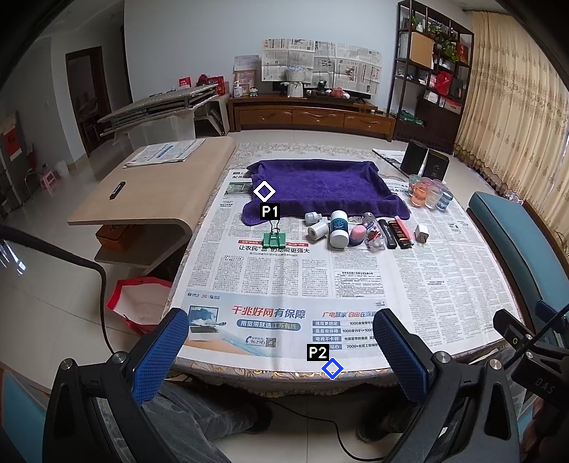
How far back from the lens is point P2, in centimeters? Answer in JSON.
{"value_cm": 25.1}
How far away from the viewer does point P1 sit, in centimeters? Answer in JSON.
{"value_cm": 50.6}
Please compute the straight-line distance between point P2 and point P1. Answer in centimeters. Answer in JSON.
{"value_cm": 39.1}
